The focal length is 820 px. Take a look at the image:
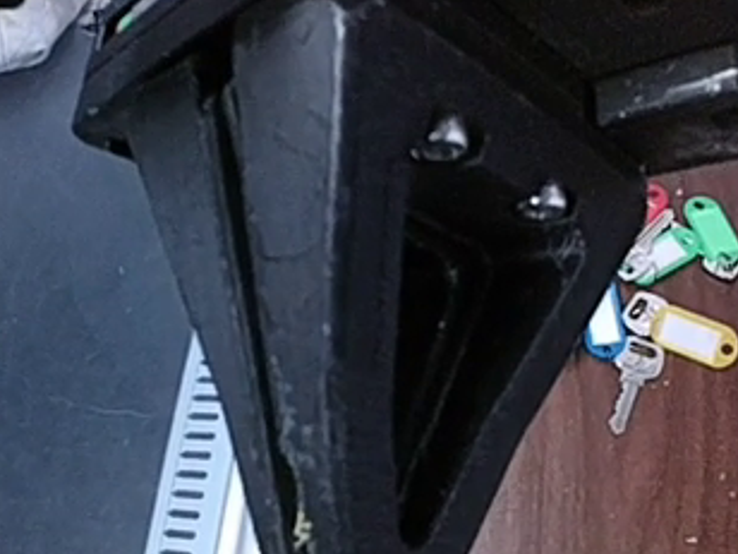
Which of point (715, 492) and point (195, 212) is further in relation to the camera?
point (715, 492)

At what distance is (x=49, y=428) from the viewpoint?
444 mm

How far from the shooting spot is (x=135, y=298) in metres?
0.482

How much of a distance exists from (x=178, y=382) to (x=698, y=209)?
30.9 cm

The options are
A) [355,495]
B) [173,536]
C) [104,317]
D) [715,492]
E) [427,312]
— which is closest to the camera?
[355,495]

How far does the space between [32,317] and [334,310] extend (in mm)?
459

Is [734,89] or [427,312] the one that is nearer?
[734,89]

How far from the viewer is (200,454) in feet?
1.366

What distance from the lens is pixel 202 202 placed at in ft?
0.324

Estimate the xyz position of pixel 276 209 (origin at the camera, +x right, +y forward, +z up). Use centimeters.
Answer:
(-1.0, 8.9, 0.7)

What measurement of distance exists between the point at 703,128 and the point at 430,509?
6.4 centimetres

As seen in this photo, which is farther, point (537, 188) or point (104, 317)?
point (104, 317)

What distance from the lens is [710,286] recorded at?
413 mm

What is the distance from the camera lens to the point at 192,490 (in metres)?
0.405

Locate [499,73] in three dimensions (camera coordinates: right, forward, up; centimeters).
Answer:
(1.5, 9.4, 2.4)

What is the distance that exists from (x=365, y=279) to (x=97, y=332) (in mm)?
423

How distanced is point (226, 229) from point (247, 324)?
0.039 ft

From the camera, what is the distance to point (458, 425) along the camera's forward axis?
107mm

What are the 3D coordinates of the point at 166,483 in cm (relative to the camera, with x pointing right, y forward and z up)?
(-10.7, 41.0, -10.8)

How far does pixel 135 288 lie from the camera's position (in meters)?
0.485

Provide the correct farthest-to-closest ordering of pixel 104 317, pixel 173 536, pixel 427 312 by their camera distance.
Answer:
pixel 104 317, pixel 173 536, pixel 427 312

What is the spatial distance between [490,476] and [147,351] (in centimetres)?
38.2

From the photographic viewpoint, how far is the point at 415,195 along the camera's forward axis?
4.14 inches
